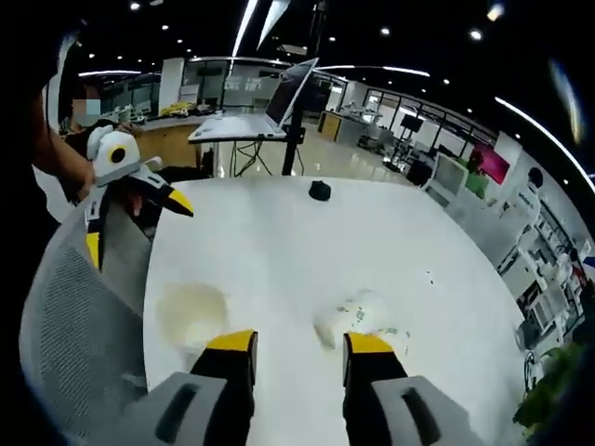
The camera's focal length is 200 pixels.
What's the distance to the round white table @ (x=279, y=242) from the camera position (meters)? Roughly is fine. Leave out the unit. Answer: 0.40
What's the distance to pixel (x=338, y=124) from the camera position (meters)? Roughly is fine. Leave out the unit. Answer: 4.05
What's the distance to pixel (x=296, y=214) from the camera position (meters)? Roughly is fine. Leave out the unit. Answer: 0.48
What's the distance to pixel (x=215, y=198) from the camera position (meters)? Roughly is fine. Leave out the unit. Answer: 0.47
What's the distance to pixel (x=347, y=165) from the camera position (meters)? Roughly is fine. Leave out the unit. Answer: 3.22
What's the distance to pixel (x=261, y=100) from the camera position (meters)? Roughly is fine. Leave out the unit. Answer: 4.58
